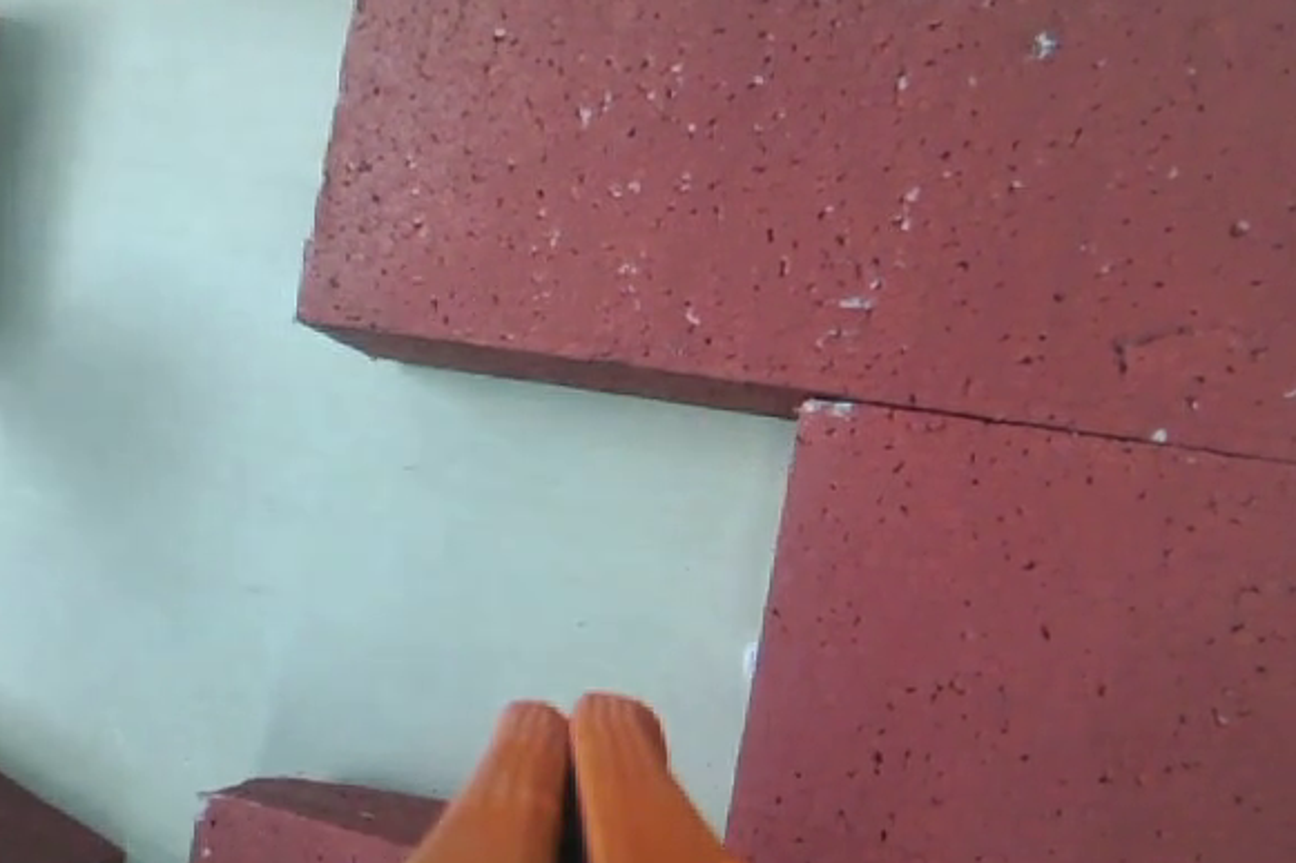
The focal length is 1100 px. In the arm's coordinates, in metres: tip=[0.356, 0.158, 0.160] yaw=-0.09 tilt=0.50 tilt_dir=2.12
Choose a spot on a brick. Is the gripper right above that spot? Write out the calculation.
Brick: at (1016, 797)
Spot straight below the gripper: (742, 655)
Gap right in the image: about 0.055 m
Gap up in the image: about -0.025 m
Image right, in the arm's axes = (cos(yaw), sin(yaw)) = (cos(-0.09), sin(-0.09)) = (0.996, -0.090)
Image up, in the arm's axes = (-sin(yaw), cos(yaw)) = (0.090, 0.996)
Move = gap right * image right + gap up * image up = 0.055 * (0.996, -0.090) + (-0.025) * (0.090, 0.996) = (0.053, -0.030) m
Target = tip + move = (0.356, 0.158) + (0.053, -0.030) = (0.409, 0.128) m
Distance to move = sqrt(0.053^2 + (-0.030)^2) = 0.061 m
Lined up (within 0.02 m)? 0.061 >= 0.02, so no
